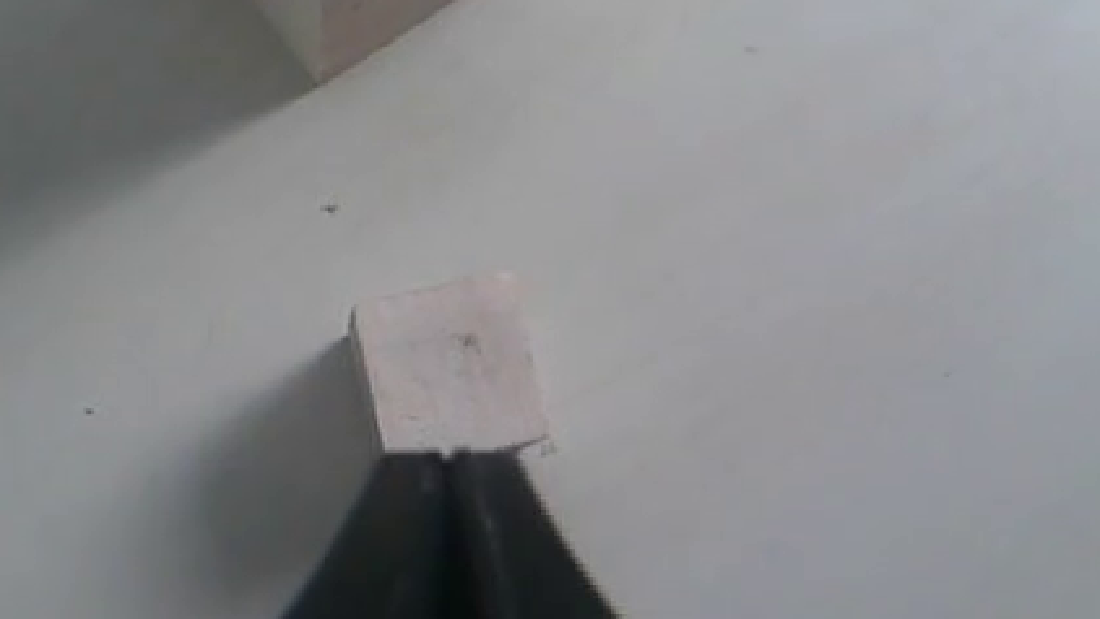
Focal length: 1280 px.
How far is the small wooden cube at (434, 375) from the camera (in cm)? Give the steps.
Physical span ≈ 3.9 cm
Edge pixels: (367, 390), (530, 356)
Span in the image = √((530 - 367)² + (390 - 356)²) = 167 px
Distance from the camera = focal length × physical span / span in the image = 1280 × 3.9 / 167 = 29.9 cm
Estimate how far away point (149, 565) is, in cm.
31.6
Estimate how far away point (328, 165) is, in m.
0.35
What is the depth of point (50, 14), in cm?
35.4
